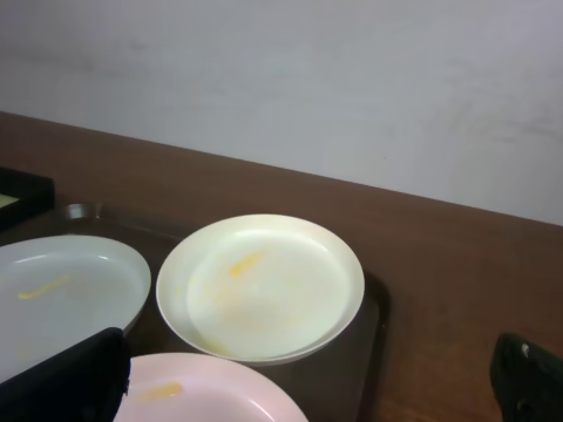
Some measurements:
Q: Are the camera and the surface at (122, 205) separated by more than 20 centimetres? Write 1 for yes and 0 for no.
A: 1
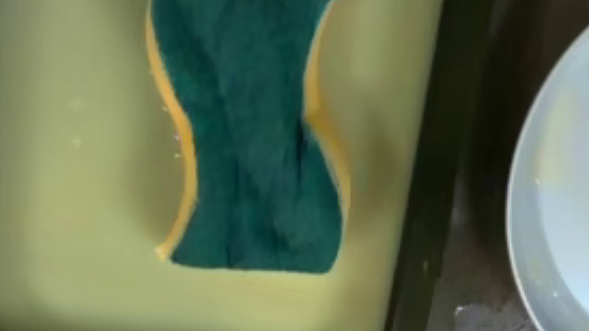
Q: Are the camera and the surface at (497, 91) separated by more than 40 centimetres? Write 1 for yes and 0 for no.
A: 0
